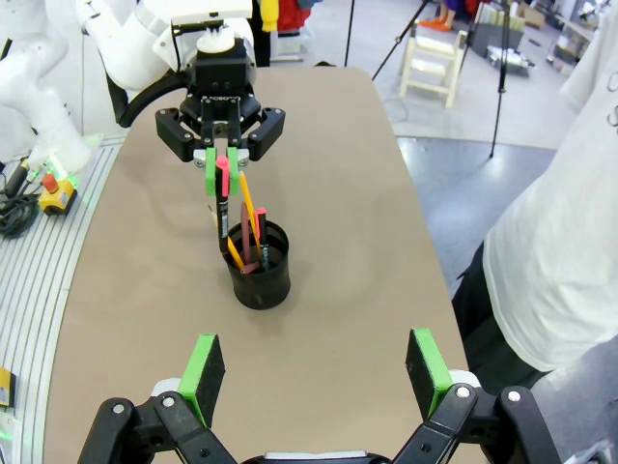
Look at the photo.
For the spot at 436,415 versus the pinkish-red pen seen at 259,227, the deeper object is the pinkish-red pen seen at 259,227.
